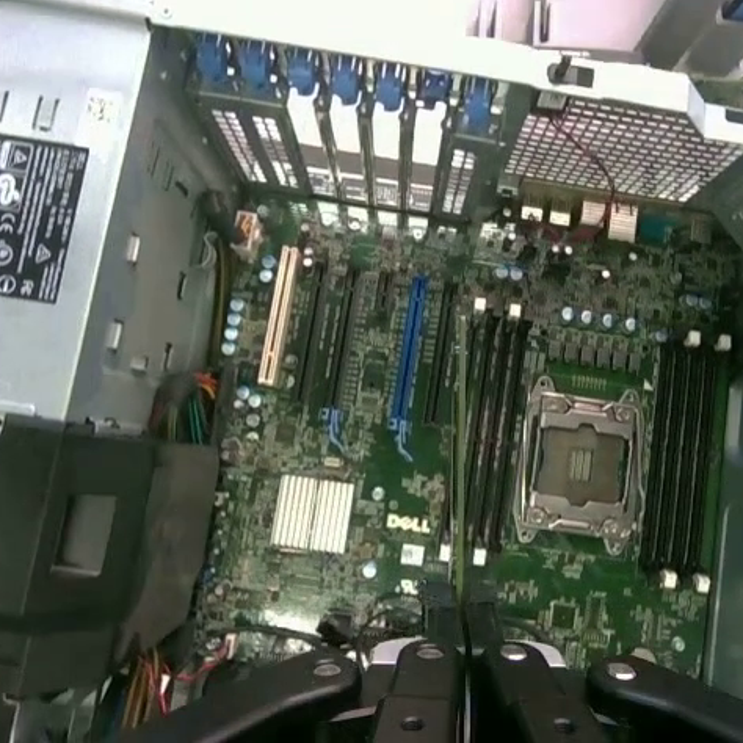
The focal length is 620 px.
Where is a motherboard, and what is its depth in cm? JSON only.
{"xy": [596, 342], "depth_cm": 39.6}
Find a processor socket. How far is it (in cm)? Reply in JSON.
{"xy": [579, 464], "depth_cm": 38.3}
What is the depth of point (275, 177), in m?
0.375
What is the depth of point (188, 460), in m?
0.301
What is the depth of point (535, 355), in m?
0.393
